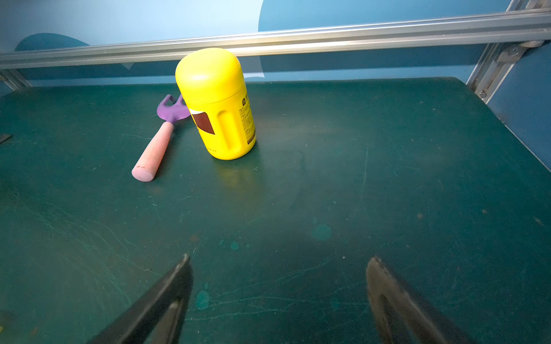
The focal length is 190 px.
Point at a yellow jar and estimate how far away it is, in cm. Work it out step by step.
Pixel: (209, 73)
Edge pixels: (191, 115), (246, 92)
Span in pixels = √((246 - 191)² + (115 - 92)²) = 60 px
Real span ≈ 6.8 cm
Distance from the camera = focal length × real span / span in pixels = 190 × 6.8 / 60 = 21.5 cm
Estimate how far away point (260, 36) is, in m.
0.341
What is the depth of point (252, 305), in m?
0.159
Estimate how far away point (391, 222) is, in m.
0.195
